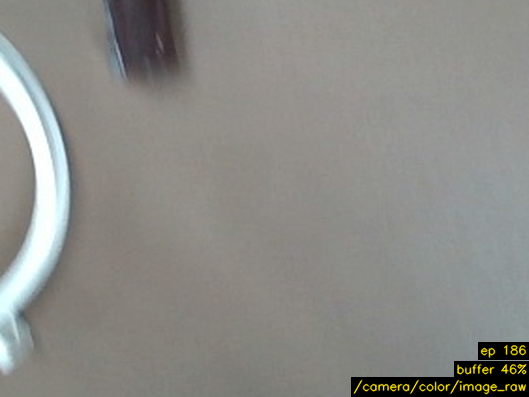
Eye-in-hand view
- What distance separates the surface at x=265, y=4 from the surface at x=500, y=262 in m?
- 0.155 metres
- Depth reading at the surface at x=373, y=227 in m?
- 0.331 metres
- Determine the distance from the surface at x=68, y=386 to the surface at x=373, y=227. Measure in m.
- 0.165 metres
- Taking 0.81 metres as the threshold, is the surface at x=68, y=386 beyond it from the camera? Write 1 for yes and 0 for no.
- 0
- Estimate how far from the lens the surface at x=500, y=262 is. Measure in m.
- 0.337 metres
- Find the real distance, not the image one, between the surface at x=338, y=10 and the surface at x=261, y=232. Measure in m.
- 0.103 metres
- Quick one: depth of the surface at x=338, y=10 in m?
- 0.305 metres
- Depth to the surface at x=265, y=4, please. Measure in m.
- 0.304 metres
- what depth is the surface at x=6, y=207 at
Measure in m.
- 0.325 metres
